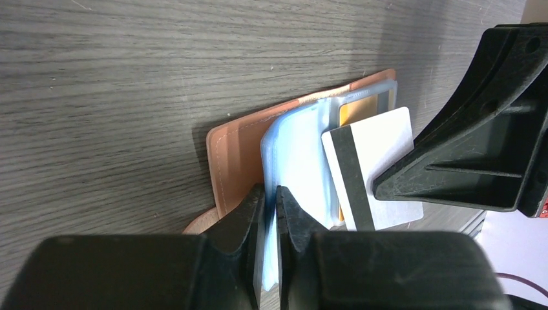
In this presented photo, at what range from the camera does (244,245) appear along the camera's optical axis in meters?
0.07

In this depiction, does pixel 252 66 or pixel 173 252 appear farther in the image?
pixel 252 66

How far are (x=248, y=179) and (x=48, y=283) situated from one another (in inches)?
4.39

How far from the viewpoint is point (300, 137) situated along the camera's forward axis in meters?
0.15

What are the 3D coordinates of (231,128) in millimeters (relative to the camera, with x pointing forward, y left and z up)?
(128, 20, 13)

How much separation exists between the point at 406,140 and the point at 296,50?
8.8 cm

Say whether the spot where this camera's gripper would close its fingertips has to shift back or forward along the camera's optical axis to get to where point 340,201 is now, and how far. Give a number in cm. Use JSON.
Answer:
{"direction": "forward", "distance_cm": 3.6}

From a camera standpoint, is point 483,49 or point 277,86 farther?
point 483,49

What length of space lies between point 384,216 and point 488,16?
0.885 feet

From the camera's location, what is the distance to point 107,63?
3.75 inches

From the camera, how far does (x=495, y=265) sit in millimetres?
608

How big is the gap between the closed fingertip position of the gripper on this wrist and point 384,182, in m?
0.08

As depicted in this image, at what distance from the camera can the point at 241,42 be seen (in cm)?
12.5

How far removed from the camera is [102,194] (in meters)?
0.11

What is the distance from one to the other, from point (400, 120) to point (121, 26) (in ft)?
0.49

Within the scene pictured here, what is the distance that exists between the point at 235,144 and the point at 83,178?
61mm

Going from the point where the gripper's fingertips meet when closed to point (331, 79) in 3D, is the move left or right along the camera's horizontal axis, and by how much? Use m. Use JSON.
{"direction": "right", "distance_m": 0.037}

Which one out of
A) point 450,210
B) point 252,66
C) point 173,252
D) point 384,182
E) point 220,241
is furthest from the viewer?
point 450,210

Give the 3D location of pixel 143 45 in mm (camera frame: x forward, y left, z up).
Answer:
(100, 47, 40)

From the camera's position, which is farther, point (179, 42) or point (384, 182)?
point (384, 182)

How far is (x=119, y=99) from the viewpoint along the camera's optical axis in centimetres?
10.1

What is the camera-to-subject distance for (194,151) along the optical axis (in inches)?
4.94

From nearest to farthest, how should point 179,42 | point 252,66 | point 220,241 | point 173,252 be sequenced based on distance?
point 173,252 < point 220,241 < point 179,42 < point 252,66

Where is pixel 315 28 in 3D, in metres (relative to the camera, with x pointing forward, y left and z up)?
(0.149, -0.022, 0.069)

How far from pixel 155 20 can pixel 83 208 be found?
7.4cm

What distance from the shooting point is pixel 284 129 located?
0.470 feet

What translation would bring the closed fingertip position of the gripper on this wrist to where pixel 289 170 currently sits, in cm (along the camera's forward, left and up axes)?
(0.4, -1.1, 1.0)
